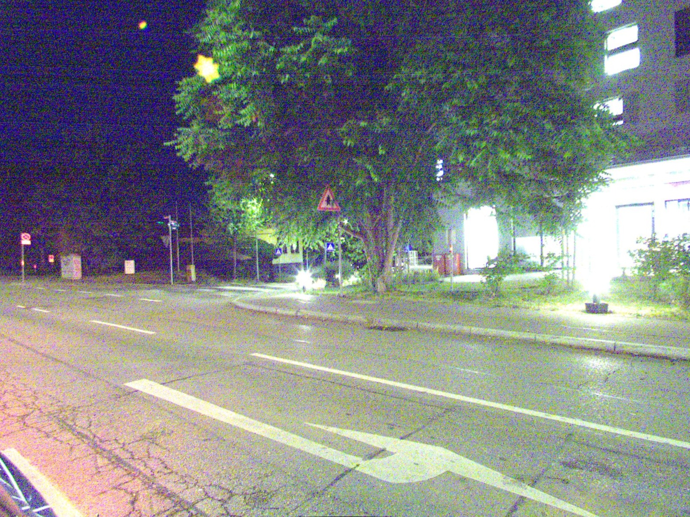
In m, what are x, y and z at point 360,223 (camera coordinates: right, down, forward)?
(0.51, -1.08, 13.86)

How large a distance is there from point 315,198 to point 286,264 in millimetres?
33332

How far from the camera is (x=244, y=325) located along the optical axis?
9115 millimetres

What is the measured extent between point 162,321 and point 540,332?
8.06 metres

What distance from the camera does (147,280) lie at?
3038 centimetres

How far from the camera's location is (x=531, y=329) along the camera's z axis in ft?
23.7

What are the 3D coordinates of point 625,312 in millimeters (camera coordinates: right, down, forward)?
(5538, 1031, 8450)

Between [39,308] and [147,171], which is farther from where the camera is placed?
[147,171]

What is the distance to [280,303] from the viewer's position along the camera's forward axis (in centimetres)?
1217

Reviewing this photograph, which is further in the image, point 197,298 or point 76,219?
point 76,219

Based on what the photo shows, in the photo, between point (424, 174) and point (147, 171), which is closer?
point (424, 174)

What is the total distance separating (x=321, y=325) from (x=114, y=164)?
29980 mm

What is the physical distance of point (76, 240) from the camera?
29.9 m

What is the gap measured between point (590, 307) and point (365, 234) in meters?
6.78

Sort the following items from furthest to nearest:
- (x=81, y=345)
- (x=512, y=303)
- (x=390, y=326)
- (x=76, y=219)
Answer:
(x=76, y=219) > (x=512, y=303) > (x=390, y=326) > (x=81, y=345)

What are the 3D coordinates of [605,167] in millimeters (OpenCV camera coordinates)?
(6865, -2339, 11287)

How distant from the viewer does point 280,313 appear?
10775 mm

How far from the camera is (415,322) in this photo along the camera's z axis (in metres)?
8.35

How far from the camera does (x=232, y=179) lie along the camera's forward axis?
12.0 metres

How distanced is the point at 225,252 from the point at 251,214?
9425 mm

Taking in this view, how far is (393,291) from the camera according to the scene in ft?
42.1

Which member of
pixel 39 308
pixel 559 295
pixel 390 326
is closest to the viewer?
pixel 390 326

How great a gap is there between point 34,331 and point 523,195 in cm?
1255
